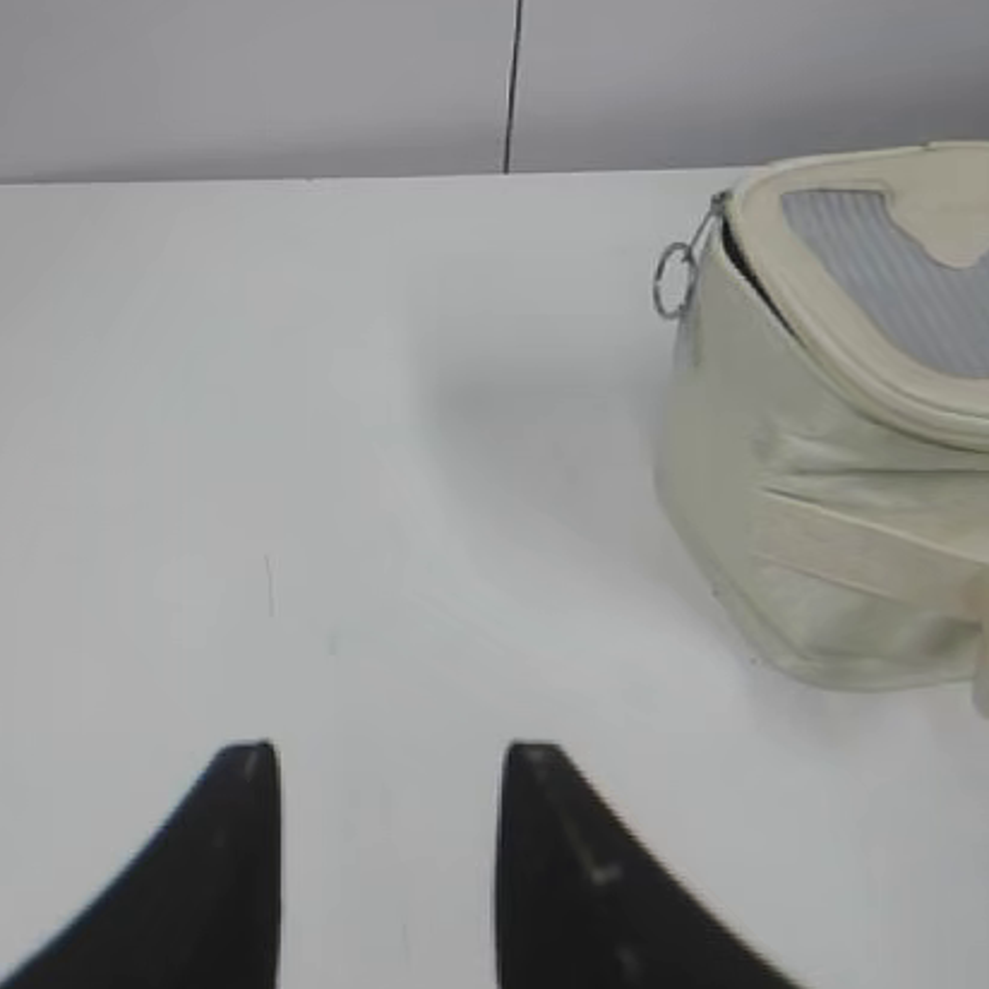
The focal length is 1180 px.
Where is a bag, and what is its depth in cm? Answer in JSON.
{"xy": [896, 442], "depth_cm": 37.4}
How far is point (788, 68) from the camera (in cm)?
73.5
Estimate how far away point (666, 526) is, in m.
0.508
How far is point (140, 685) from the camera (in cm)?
45.1
